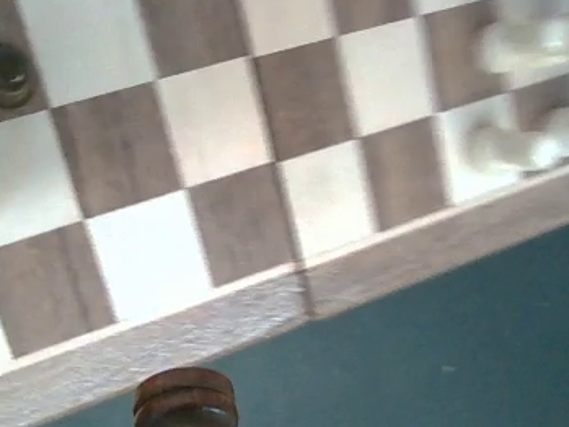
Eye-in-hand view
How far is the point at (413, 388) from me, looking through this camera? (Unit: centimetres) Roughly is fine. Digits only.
25
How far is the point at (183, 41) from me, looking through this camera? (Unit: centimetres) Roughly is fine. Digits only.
18
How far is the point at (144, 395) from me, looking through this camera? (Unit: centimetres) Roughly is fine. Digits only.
9
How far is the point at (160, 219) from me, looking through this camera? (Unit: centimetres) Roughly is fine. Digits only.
18
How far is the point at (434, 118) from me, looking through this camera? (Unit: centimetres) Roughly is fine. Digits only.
21
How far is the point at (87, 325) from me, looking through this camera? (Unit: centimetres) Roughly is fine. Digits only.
17
